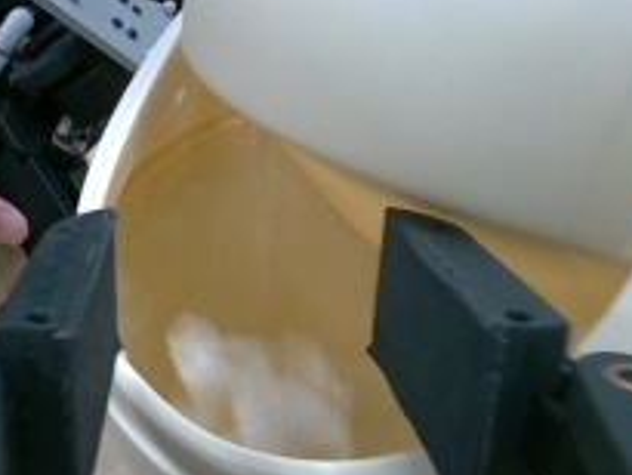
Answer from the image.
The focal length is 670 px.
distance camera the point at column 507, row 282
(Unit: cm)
Roughly 8.0 centimetres.

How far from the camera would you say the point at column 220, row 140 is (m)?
It's 0.174 metres away.

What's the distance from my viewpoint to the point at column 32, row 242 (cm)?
26.0 centimetres, roughly.

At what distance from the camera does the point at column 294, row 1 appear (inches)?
It's roughly 3.9 inches from the lens.

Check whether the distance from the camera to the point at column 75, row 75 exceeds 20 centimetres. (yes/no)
yes

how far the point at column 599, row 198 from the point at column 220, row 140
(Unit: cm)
~10.3 centimetres

